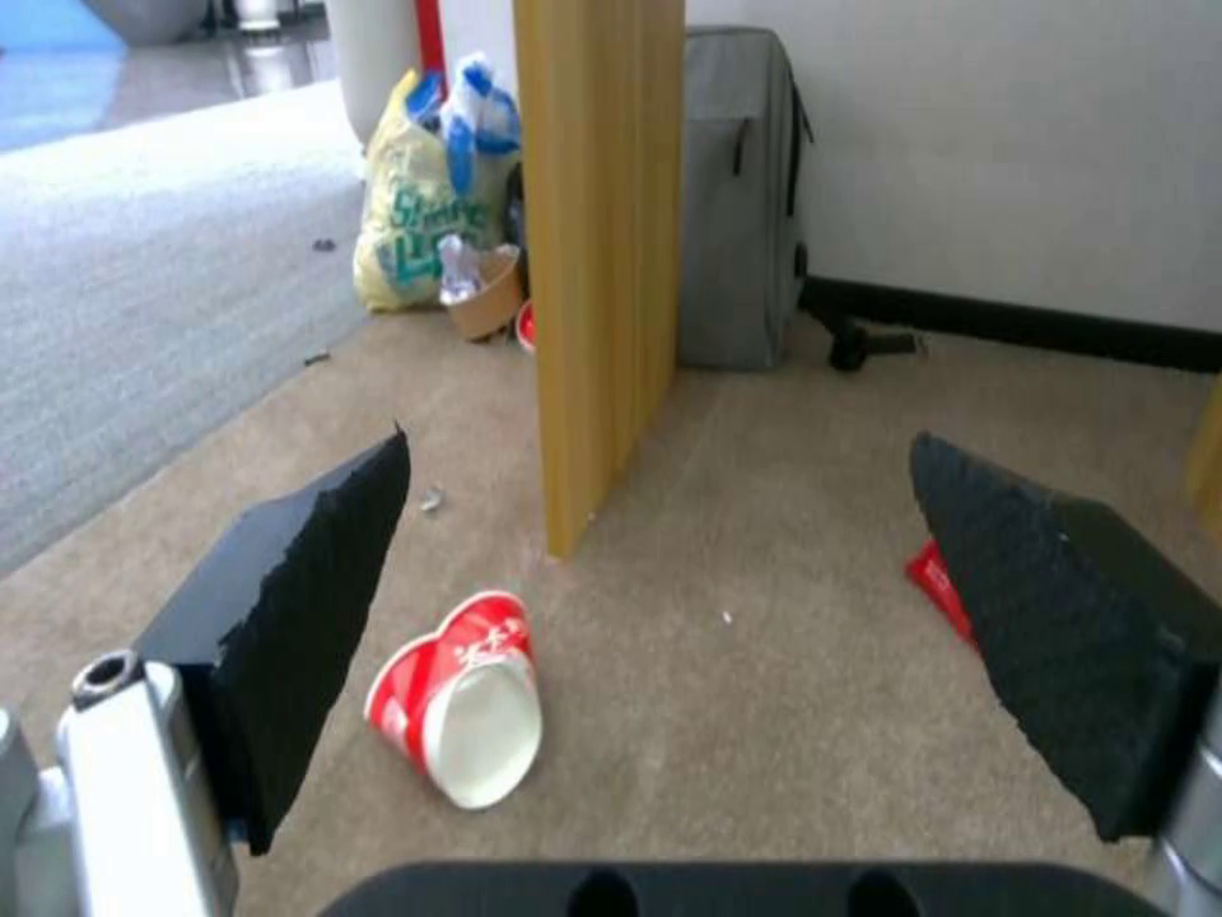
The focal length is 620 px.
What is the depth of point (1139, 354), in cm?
94.3
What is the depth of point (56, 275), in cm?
134.9
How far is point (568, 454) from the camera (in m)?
0.640
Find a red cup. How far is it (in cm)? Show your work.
Pixel: (452, 698)
Opposite edges: (420, 638), (537, 749)
Size in pixels = sqrt((537 - 420)**2 + (749 - 638)**2) = 161 px
Actual size ~ 12.5 cm
Depth = focal length * actual size / size in pixels = 620 * 12.5 / 161 = 48.1 cm
